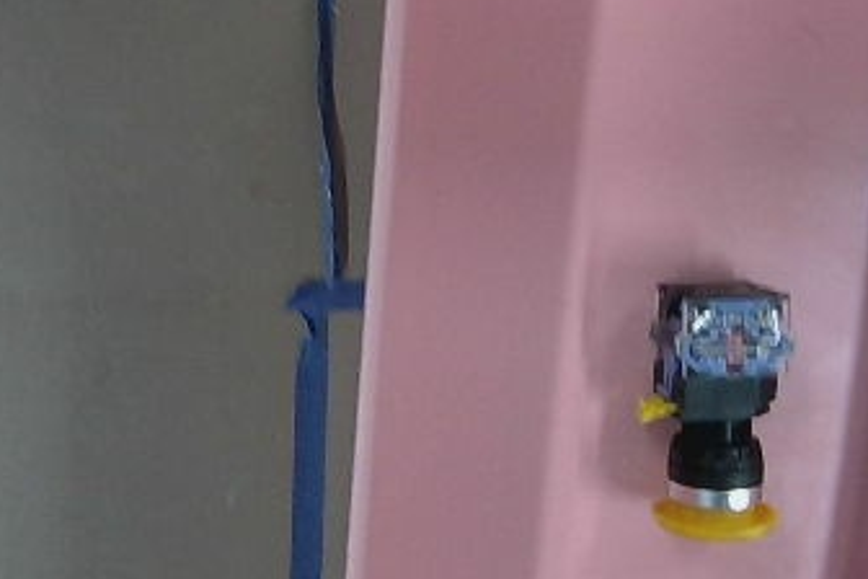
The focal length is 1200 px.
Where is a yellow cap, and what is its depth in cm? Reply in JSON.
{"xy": [688, 520], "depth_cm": 36.0}
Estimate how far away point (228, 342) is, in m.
0.360
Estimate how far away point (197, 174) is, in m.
0.349
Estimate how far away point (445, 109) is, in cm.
35.4
